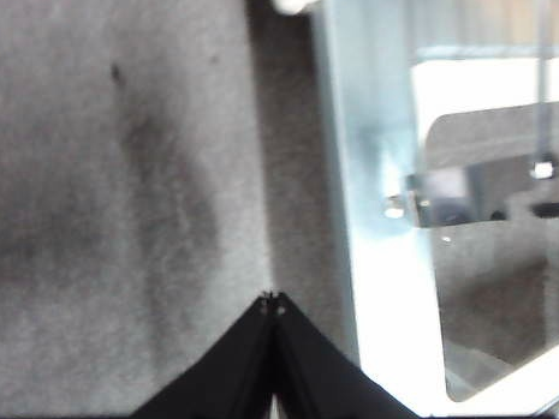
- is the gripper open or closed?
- it looks closed, since the dark fingers come together at the tip.
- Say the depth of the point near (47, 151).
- 134 millimetres
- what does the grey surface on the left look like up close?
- it's mottled and speckled, with some darker smudges on it.
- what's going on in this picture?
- it's a blurry close-up from above of a mottled grey surface next to a shiny pale metal or plastic frame with cut-outs, with a dark pointed shape poking in at the bottom.
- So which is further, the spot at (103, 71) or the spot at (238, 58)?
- the spot at (238, 58)
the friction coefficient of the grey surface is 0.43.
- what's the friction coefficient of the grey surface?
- 0.43
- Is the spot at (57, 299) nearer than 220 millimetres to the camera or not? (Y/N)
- Y
